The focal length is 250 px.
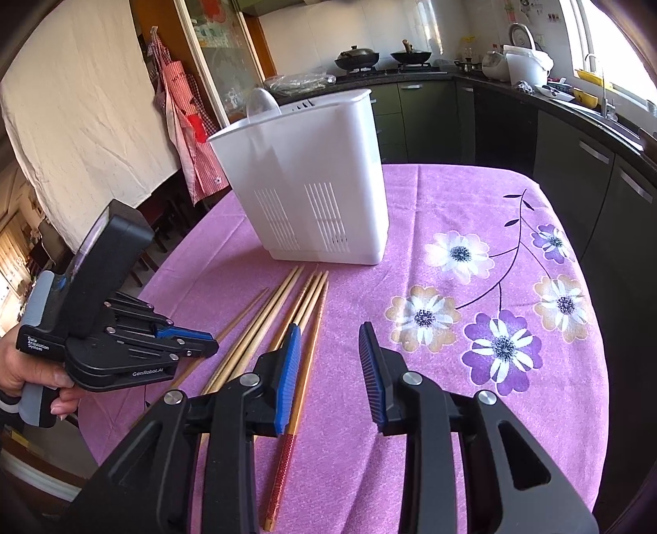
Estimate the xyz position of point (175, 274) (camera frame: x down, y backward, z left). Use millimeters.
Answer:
(5, -340, 230)

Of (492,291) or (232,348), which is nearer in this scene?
(492,291)

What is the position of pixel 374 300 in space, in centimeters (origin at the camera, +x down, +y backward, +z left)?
(2.6, -22.0, -4.3)

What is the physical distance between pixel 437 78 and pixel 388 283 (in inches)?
65.73

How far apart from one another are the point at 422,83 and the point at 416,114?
0.23 metres

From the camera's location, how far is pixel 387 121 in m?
1.43

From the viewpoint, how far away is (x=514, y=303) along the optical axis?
6.83 inches

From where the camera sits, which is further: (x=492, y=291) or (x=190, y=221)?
(x=190, y=221)

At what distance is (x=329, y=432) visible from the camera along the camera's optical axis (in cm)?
15.0

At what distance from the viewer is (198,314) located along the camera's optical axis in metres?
0.27

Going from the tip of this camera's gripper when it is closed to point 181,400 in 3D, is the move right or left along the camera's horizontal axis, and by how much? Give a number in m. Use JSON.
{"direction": "left", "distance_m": 0.047}

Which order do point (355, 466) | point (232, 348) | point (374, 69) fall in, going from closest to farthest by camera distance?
1. point (355, 466)
2. point (232, 348)
3. point (374, 69)

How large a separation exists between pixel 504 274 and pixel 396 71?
174.2 centimetres

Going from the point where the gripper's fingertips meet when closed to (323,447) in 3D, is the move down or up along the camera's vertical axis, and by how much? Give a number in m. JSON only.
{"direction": "down", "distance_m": 0.084}

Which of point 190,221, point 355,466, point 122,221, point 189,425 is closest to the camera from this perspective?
point 189,425

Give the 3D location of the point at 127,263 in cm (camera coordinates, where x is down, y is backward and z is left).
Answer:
(-0.4, -10.9, 11.0)

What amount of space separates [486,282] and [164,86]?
1.46 meters

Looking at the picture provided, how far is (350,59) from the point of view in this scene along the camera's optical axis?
4.122 ft

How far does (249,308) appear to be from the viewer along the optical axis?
0.25 meters

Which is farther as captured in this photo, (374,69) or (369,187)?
(374,69)

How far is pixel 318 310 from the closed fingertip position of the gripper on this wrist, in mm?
99

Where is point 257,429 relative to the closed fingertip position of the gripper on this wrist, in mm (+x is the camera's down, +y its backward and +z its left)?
(11, 65, 22)

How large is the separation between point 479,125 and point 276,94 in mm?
1308

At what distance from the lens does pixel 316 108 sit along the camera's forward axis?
14.3 centimetres

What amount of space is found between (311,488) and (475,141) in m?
1.68

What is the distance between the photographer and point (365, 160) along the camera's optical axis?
0.17 m

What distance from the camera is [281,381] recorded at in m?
0.08
